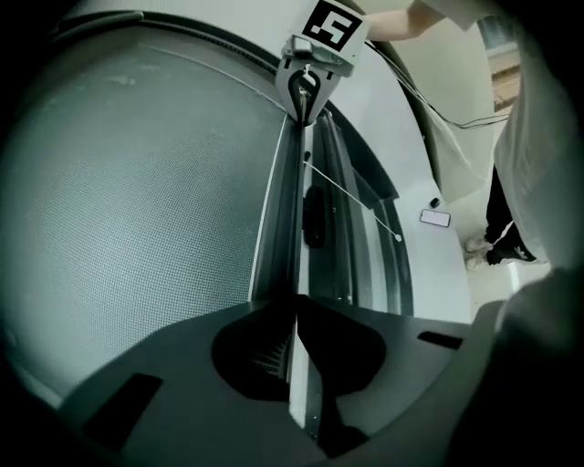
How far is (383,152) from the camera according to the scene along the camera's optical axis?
0.532 meters

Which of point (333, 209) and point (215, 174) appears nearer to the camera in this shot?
point (215, 174)

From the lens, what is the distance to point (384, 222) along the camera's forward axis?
77.8cm

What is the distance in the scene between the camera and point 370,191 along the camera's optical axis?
74.6 centimetres

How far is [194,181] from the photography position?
146 millimetres

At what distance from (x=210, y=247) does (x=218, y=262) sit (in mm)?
20

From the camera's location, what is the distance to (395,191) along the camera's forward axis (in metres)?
0.741

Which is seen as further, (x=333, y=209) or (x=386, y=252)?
(x=386, y=252)

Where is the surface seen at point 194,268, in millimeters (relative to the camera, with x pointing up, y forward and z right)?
(-41, 132, -109)

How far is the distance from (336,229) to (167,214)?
0.235 meters

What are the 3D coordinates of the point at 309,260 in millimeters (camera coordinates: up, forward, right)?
(-47, 224, 29)

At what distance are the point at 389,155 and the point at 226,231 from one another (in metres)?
0.768

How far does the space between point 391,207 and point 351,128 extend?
1.928ft

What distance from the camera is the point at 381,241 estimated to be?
0.733m

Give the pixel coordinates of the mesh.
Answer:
(137, 200)

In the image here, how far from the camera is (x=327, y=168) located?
271 mm

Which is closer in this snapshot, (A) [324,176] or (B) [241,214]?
(B) [241,214]

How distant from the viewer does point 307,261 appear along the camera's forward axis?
221mm
